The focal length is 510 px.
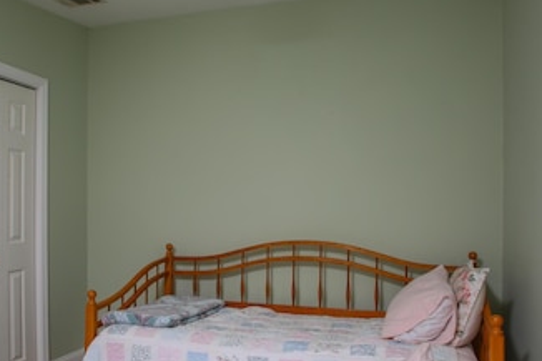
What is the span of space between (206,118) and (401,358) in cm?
211

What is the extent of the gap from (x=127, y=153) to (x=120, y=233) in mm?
597

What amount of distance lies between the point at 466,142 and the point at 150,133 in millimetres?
2107

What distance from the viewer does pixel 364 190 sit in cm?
329

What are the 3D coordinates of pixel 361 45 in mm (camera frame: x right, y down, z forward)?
(554, -834, 3343)

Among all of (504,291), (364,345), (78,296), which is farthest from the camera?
(78,296)

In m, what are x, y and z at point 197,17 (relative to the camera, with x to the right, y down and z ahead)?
(-0.53, -1.13, 3.63)

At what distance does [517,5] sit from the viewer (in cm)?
279

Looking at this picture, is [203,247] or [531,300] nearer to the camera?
[531,300]

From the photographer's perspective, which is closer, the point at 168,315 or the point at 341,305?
the point at 168,315

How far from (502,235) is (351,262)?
876 mm

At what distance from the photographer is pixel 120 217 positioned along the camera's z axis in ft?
12.2

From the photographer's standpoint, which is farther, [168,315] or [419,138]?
[419,138]

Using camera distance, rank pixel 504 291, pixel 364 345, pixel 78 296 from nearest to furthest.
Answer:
pixel 364 345
pixel 504 291
pixel 78 296

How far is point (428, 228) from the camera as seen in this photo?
3188 mm

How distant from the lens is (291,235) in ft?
11.1

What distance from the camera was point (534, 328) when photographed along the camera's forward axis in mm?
2345

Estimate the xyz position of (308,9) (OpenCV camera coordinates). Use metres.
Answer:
(0.23, -1.10, 3.43)

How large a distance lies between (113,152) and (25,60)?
34.0 inches

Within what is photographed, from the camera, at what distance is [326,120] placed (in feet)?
11.1

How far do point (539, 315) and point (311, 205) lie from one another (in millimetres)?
1475

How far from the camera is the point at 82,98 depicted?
378 centimetres

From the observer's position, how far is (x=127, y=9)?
3.49 metres
